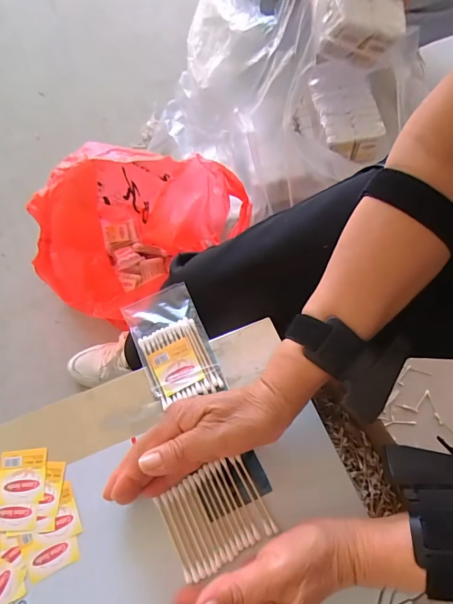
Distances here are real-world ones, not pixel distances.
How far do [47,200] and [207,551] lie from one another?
2.016ft

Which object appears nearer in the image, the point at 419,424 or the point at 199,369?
the point at 199,369

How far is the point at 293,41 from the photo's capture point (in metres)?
0.613

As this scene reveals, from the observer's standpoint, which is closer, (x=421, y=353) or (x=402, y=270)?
(x=402, y=270)

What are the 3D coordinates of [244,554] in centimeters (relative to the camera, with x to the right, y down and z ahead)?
(1.5, 20.3, 28.4)

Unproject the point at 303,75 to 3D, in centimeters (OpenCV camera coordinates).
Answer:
(11.4, -32.6, 60.7)

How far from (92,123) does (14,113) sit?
23.2cm

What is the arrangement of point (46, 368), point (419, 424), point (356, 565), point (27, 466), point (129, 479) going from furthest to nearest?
point (46, 368)
point (419, 424)
point (27, 466)
point (129, 479)
point (356, 565)

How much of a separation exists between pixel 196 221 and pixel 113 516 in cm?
57.6

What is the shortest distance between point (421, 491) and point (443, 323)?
0.184m

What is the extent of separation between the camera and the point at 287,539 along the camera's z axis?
23.3 cm

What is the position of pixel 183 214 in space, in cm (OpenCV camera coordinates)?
(-8.1, -16.0, 75.9)

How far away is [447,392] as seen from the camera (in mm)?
744

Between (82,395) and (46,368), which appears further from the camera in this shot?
(46,368)

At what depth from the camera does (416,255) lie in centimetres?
26.4

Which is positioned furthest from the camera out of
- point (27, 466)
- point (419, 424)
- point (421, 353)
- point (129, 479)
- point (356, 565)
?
point (419, 424)

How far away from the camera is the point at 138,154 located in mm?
733

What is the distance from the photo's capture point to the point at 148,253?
35.22 inches

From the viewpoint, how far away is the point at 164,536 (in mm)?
306

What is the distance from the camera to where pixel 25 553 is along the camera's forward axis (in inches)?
11.37

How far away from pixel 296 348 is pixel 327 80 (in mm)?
717

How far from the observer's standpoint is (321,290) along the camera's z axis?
284mm

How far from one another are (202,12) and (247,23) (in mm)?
103
